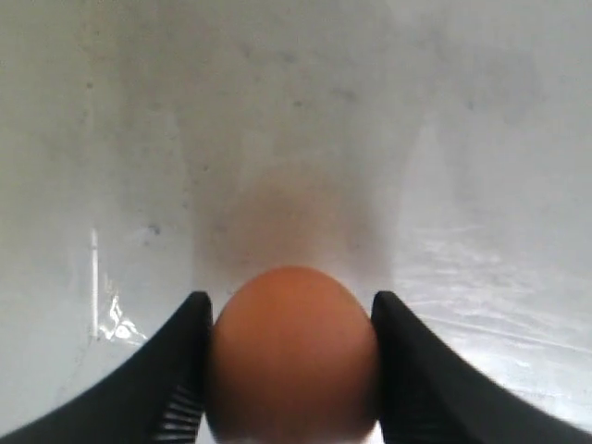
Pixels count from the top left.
Operator: Could you estimate how far the single egg near (294, 351) is from the camera? [millimetres]
Robot: 90
Operator: Based on this photo, what's the distance between the spot at pixel (462, 371) and the single egg near (294, 351)? [millimetres]
Robot: 31
Operator: Please report the distance between the lens and the spot at pixel (551, 89). [millimetres]
Robot: 91
Operator: whether the spot at pixel (348, 430) is farther from the viewer than the spot at pixel (530, 400)
Robot: No.
Operator: What is the distance between the spot at pixel (417, 405) and the spot at pixel (356, 216), measured point to point? [millimetres]
Robot: 44
Operator: Checking: how far is the spot at pixel (551, 89) from the spot at pixel (530, 400)? [millimetres]
Robot: 118
Operator: From the camera's point of view, which is nearer: the spot at pixel (462, 371) or the spot at pixel (356, 216)?
Robot: spot at pixel (462, 371)
Operator: Guess how far the spot at pixel (417, 405) is from the lens. [millimetres]
Robot: 85
